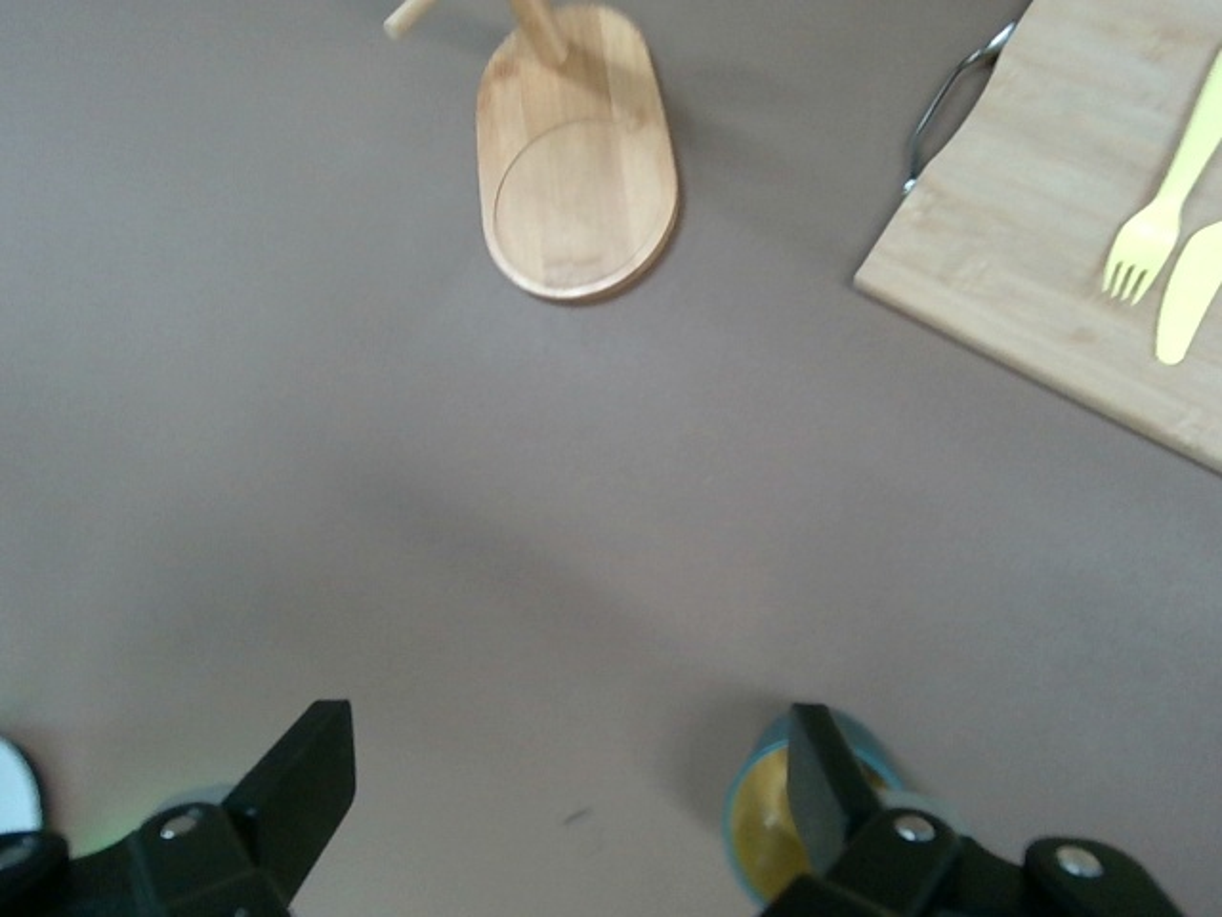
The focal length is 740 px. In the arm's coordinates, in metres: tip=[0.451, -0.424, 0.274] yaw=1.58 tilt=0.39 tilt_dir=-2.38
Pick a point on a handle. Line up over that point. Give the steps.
Handle: pixel (1186, 170)
Where the gripper would land: (734, 661)
Error right in the image ~ 0.251 m
Error up in the image ~ 0.248 m
Image right, in the arm's axes = (cos(yaw), sin(yaw)) = (cos(1.58), sin(1.58)) = (-0.009, 1.000)
Image up, in the arm's axes = (-sin(yaw), cos(yaw)) = (-1.000, -0.009)
Move = error right * image right + error up * image up = 0.251 * (-0.009, 1.000) + 0.248 * (-1.000, -0.009) = (-0.250, 0.249) m
New position = tip + move = (0.451, -0.424) + (-0.250, 0.249) = (0.201, -0.175) m
Distance to move = sqrt((-0.250)**2 + 0.249**2) = 0.353 m
Lined up before the move (within 0.02 m)? 0.353 >= 0.02, so no
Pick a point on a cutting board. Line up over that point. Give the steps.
Cutting board: pixel (995, 247)
Where the gripper would land: (734, 661)
Error right in the image ~ 0.160 m
Error up in the image ~ 0.225 m
Image right, in the arm's axes = (cos(yaw), sin(yaw)) = (cos(1.58), sin(1.58)) = (-0.009, 1.000)
Image up, in the arm's axes = (-sin(yaw), cos(yaw)) = (-1.000, -0.009)
Move = error right * image right + error up * image up = 0.160 * (-0.009, 1.000) + 0.225 * (-1.000, -0.009) = (-0.226, 0.158) m
New position = tip + move = (0.451, -0.424) + (-0.226, 0.158) = (0.225, -0.266) m
Distance to move = sqrt((-0.226)**2 + 0.158**2) = 0.276 m
Lined up before the move (within 0.02 m)? 0.276 >= 0.02, so no
